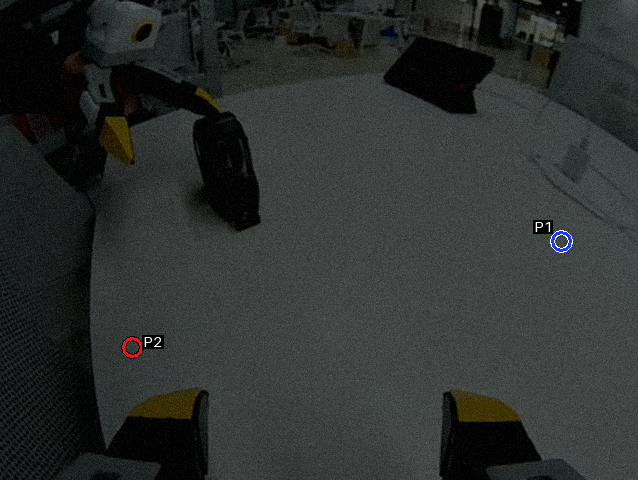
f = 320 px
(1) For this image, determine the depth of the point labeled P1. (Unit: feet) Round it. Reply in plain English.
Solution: About 1 foot.
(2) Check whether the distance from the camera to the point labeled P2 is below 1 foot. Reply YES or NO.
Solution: YES
